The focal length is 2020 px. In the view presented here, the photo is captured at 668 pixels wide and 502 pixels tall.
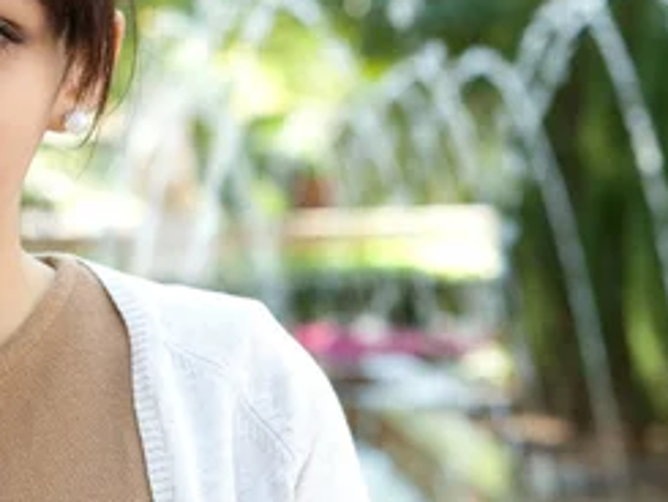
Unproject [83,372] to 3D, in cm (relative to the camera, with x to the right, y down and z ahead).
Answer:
(-17, 8, 138)

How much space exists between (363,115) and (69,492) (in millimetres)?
21544

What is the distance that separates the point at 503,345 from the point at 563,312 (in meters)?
2.51

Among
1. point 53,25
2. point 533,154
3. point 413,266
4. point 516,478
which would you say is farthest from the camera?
point 413,266

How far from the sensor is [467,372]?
13272mm

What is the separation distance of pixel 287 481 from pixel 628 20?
331 inches

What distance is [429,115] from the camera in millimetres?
20664

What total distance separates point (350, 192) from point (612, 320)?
1646 cm

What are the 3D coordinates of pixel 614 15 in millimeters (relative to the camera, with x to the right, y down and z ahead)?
(1334, -1123, 9653)

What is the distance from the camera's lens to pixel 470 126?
1944cm

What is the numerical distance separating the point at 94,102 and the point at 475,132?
18319 millimetres

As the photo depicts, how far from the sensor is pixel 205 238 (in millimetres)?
17129

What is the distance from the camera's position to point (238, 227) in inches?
751

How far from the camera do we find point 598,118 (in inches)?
371

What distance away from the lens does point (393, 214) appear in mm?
22497

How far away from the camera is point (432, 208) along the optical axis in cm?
2188

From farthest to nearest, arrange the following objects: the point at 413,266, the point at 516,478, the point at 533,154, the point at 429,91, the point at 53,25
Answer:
the point at 429,91 → the point at 413,266 → the point at 533,154 → the point at 516,478 → the point at 53,25

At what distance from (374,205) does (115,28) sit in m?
23.3

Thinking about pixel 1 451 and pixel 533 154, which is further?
pixel 533 154

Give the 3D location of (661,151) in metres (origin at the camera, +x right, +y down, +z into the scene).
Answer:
(1.37, -0.42, 8.54)

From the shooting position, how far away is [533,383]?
10.9m

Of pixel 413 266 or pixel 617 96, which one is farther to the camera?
pixel 413 266

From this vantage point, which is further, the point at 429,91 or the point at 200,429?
the point at 429,91
